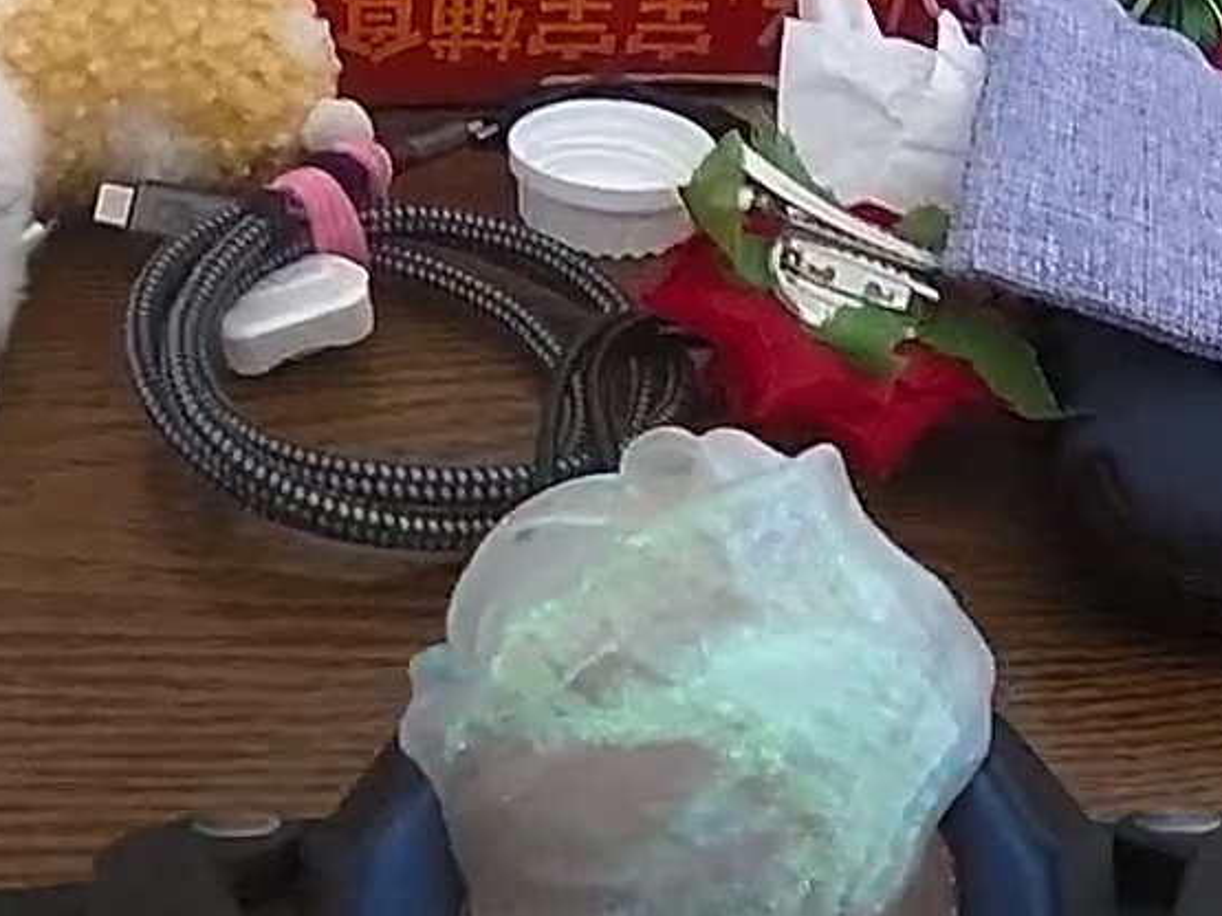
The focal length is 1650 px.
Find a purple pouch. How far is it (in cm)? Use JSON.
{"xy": [1214, 219], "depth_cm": 27.0}
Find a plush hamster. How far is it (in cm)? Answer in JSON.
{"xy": [3, 164], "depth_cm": 24.6}
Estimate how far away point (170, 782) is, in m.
0.197
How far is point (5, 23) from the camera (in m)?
0.271
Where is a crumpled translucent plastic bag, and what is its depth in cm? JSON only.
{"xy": [707, 769], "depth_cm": 11.9}
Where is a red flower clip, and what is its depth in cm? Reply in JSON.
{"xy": [859, 349], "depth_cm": 24.8}
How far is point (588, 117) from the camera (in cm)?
33.4
